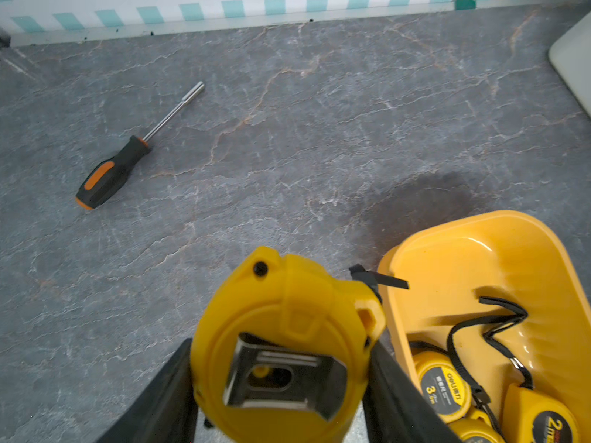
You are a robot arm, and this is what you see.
[INFO] required lateral move for the storage box near (548, 246): Right.
[INFO] measured fingertip distance to the yellow tape measure near (284, 303): 3.5 cm.
[INFO] measured depth of the storage box near (548, 246): 22.5 cm.
